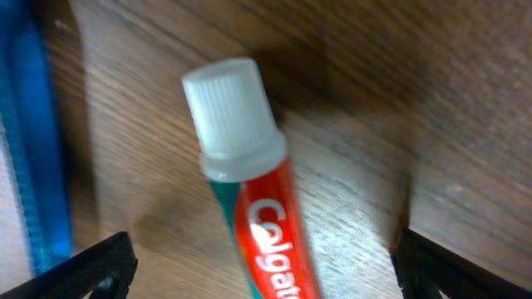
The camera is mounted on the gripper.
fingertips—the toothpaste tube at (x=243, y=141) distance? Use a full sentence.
Right now, the toothpaste tube at (x=243, y=141) is 5.1 cm from the gripper tips.

